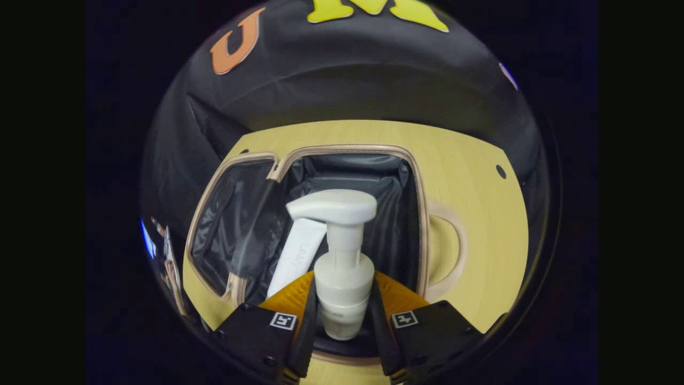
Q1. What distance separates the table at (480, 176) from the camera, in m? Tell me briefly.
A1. 0.285m, roughly.

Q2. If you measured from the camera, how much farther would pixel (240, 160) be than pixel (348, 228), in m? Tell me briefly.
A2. Pixel (240, 160) is farther by 0.276m.

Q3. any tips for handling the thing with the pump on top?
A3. Grip it around the body and keep it upright, without pressing down on the pump head.

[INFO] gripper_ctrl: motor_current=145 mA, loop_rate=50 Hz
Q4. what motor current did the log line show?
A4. The motor current was 145 mA.

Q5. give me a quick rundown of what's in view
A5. A gripper with black and orange fingers is at a white pump bottle, in front of an open case with a dark shiny lining. A white tube-like item lies in the case, which sits on a light wood surface. Behind it is dark material with large colored letters, one orange and others yellow.

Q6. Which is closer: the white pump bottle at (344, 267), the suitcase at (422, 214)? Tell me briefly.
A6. The white pump bottle, by the look of it.

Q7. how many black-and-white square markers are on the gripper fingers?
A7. Two markers

